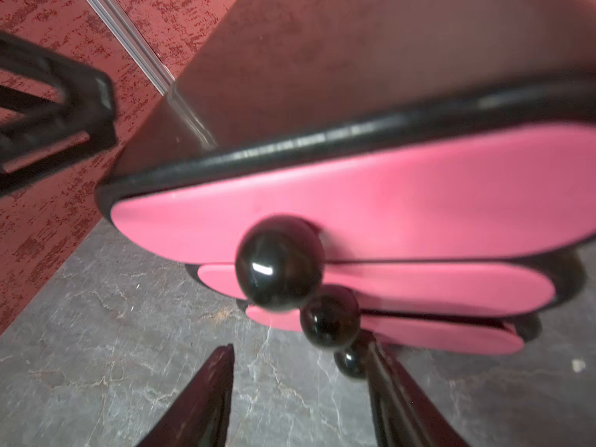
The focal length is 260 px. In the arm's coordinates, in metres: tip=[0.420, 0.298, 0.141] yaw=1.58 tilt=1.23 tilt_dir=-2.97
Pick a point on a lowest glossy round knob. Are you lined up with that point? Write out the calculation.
Lowest glossy round knob: at (350, 362)
Where the gripper would land, going straight down: (370, 408)
Error right in the image ≈ 0.000 m
Error up in the image ≈ 0.018 m
Image right, in the arm's axes = (cos(yaw), sin(yaw)) = (cos(1.58), sin(1.58)) = (-0.009, 1.000)
Image up, in the arm's axes = (-sin(yaw), cos(yaw)) = (-1.000, -0.009)
Move = error right × image right + error up × image up = 0.000 × (-0.009, 1.000) + 0.018 × (-1.000, -0.009) = (-0.018, 0.000) m
Target = tip + move = (0.420, 0.298) + (-0.018, 0.000) = (0.402, 0.298) m
Length of the move = √((-0.018)² + 0.000²) = 0.018 m
Lined up (within 0.02 m)? 0.018 < 0.02, so yes
